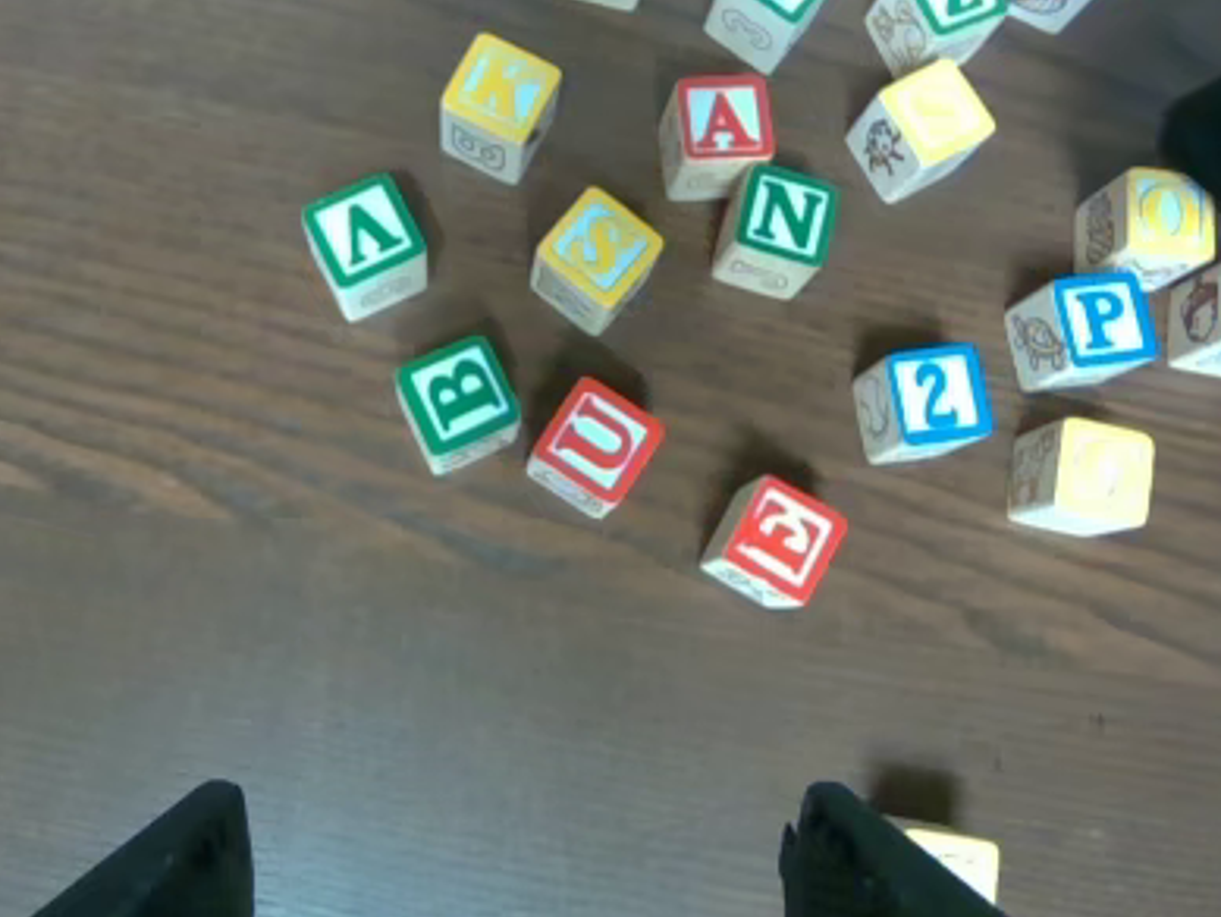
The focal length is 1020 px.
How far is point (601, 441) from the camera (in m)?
0.306
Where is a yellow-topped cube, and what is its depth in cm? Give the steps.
Position in the image: (497, 105)
Opposite edges: (470, 162), (525, 52)
Apparent size = √((525 - 470)² + (162 - 52)²) = 123 px
Actual size ≈ 3.8 cm
Distance = focal length · actual size / apparent size = 1020 · 3.8 / 123 = 31.5 cm
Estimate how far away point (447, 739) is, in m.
0.317
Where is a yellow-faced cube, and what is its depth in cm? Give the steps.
Position in the image: (604, 246)
Opposite edges: (556, 309), (632, 213)
Apparent size = √((632 - 556)² + (309 - 213)²) = 122 px
Actual size ≈ 3.9 cm
Distance = focal length · actual size / apparent size = 1020 · 3.9 / 122 = 32.6 cm
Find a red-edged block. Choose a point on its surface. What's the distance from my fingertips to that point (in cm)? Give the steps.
Where the fingertips would meet: pixel (499, 842), depth ≈ 9.5 cm
Red-edged block: pixel (597, 447), depth ≈ 30.6 cm
Forward = object depth - fingertip depth = 30.6 - 9.5 = 21.1 cm
Right of the fingertips ≈ 2.7 cm
Down from the fingertips ≈ -4.4 cm
Distance = √(forward² + right² + down²) = √(21.1² + 2.7² + (-4.4)²) = 21.7 cm
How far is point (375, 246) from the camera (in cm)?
31.2
